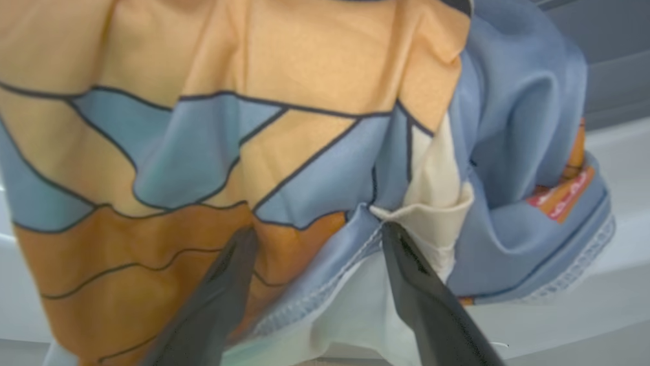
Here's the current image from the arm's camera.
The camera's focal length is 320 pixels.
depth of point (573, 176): 8 cm.
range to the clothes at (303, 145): 8 cm.
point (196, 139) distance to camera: 8 cm.
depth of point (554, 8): 13 cm.
